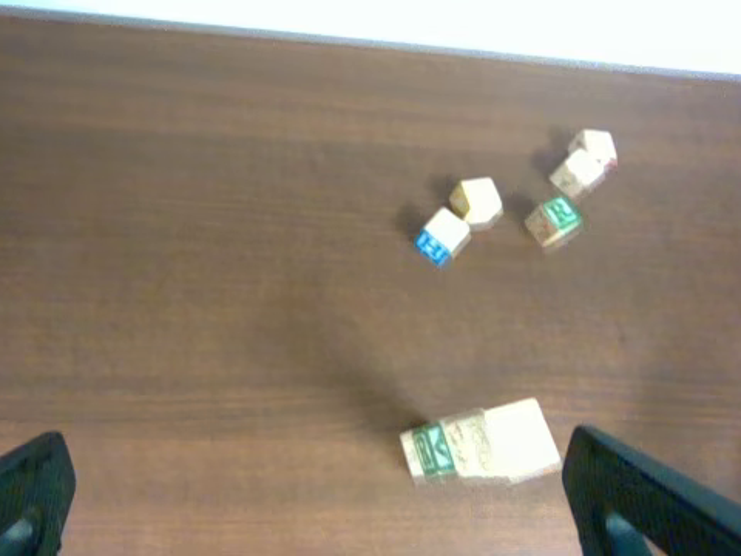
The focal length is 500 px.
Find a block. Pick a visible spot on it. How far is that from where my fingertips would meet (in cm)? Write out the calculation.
Where the fingertips would meet: pixel (316, 457), depth ≈ 9.5 cm
Block: pixel (477, 203), depth ≈ 45.0 cm
Ahead = object depth − fingertip depth = 45.0 − 9.5 = 35.5 cm
Right of the fingertips ≈ 14.1 cm
Down from the fingertips ≈ -10.2 cm
Total distance = √(ahead² + right² + down²) = √(35.5² + 14.1² + (-10.2)²) = 39.5 cm
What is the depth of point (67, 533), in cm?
33.3
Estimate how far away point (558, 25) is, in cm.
55.2
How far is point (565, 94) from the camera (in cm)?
56.5
